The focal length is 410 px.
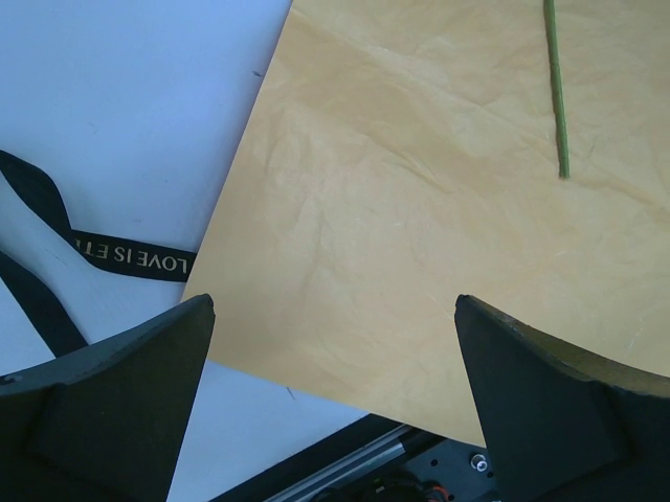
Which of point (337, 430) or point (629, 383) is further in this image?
point (337, 430)

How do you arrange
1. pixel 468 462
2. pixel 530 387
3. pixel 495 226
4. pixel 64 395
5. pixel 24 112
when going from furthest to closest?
pixel 468 462 → pixel 495 226 → pixel 24 112 → pixel 530 387 → pixel 64 395

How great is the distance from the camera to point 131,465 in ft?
0.298

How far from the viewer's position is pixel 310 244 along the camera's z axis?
0.296 metres

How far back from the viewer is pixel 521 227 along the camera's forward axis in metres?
0.327

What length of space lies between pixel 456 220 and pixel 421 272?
49 millimetres

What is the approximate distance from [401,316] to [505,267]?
0.308ft

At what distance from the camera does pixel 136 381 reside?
3.67 inches

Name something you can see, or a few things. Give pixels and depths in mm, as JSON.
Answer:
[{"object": "black ribbon", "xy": [126, 255], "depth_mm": 278}]

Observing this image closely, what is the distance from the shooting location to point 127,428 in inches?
3.51

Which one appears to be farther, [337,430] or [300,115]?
[337,430]

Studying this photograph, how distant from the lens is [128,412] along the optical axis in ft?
0.294

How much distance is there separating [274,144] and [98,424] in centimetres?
23.0

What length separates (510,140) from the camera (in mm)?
315

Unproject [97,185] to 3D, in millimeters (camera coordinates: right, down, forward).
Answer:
(-159, -48, 271)

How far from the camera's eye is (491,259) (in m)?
0.326

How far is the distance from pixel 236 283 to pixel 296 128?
0.117m

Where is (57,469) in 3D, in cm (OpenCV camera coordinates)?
(-4.7, 3.6, 6.8)
